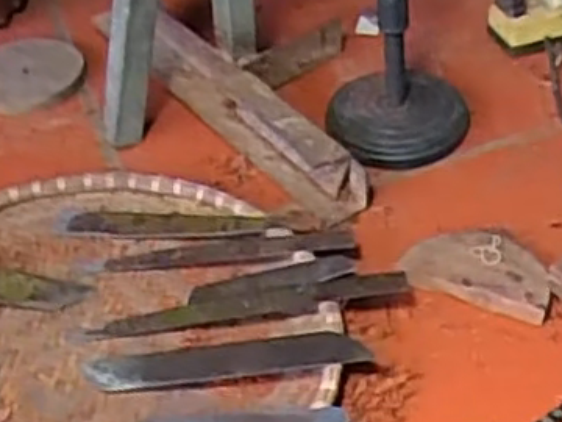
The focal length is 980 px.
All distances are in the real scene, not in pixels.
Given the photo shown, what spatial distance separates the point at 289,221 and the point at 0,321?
20.7 cm

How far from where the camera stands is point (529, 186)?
27.28 inches

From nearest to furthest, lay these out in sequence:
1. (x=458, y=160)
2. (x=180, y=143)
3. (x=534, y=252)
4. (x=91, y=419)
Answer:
(x=91, y=419) < (x=534, y=252) < (x=458, y=160) < (x=180, y=143)

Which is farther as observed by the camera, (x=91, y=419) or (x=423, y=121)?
(x=423, y=121)

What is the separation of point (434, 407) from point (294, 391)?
3.32 inches

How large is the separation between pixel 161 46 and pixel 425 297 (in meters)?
0.372

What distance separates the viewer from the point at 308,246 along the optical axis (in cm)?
65.0

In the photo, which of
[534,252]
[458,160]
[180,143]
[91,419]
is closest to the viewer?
[91,419]

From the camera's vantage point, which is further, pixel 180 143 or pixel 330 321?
pixel 180 143

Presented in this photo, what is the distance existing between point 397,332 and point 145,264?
0.182 meters

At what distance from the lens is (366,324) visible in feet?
2.042

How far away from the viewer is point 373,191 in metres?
0.720

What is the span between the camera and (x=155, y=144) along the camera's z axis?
80.1cm

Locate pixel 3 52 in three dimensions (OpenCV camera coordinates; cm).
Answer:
(-25.1, -14.4, 90.9)

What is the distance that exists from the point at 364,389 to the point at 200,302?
4.99 inches

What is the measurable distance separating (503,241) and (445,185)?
71 mm

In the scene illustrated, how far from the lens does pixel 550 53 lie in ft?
2.665

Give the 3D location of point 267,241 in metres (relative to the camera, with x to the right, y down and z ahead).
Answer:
(-0.009, 0.021, 0.664)

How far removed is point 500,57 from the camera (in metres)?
0.826

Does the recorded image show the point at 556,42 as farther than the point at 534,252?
Yes

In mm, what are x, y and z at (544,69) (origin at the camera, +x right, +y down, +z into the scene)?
(219, -117, 812)

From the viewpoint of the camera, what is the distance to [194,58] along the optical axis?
2.755ft

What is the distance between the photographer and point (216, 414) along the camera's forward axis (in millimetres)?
572
